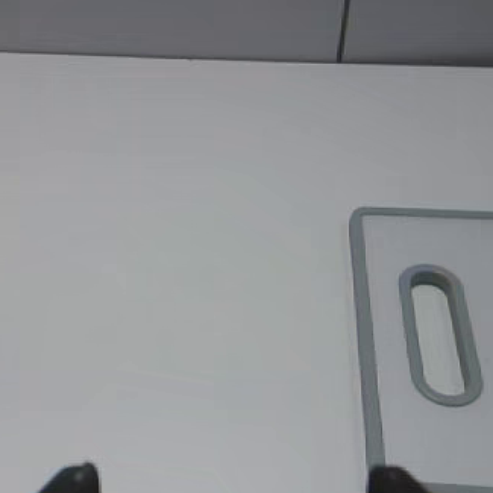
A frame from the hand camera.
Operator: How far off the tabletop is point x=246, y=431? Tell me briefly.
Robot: It's 0.0 inches up.
